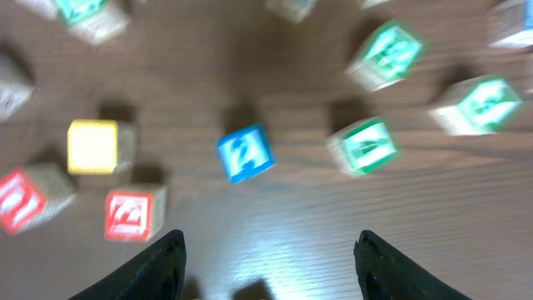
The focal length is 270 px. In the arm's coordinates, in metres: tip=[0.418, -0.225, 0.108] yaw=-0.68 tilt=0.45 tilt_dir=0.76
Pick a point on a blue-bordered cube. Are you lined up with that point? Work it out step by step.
Blue-bordered cube: pixel (243, 147)
Going straight down, the gripper lands at: (258, 192)
Error right in the image ≈ -0.010 m
Error up in the image ≈ 0.035 m
Image right, in the arm's axes = (cos(yaw), sin(yaw)) = (cos(-0.68), sin(-0.68)) = (0.778, -0.629)
Image up, in the arm's axes = (-sin(yaw), cos(yaw)) = (0.629, 0.778)
Move = error right · image right + error up · image up = -0.010 · (0.778, -0.629) + 0.035 · (0.629, 0.778) = (0.014, 0.034) m
Target = tip + move = (0.418, -0.225) + (0.014, 0.034) = (0.432, -0.191) m
Length of the move = √(0.014² + 0.034²) = 0.037 m
Lined up (within 0.02 m)? 0.037 ≥ 0.02, so no
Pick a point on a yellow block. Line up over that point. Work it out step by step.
Yellow block: pixel (92, 132)
Going straight down, the gripper lands at: (258, 192)
Error right in the image ≈ -0.108 m
Error up in the image ≈ 0.043 m
Image right, in the arm's axes = (cos(yaw), sin(yaw)) = (cos(-0.68), sin(-0.68)) = (0.778, -0.629)
Image up, in the arm's axes = (-sin(yaw), cos(yaw)) = (0.629, 0.778)
Move = error right · image right + error up · image up = -0.108 · (0.778, -0.629) + 0.043 · (0.629, 0.778) = (-0.057, 0.101) m
Target = tip + move = (0.418, -0.225) + (-0.057, 0.101) = (0.361, -0.124) m
Length of the move = √((-0.057)² + 0.101²) = 0.116 m
Lined up already (within 0.02 m)? 0.116 ≥ 0.02, so no
